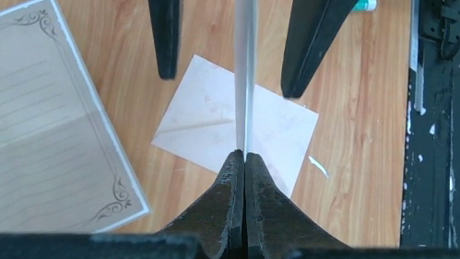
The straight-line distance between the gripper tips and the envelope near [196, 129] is 11.3 inches.
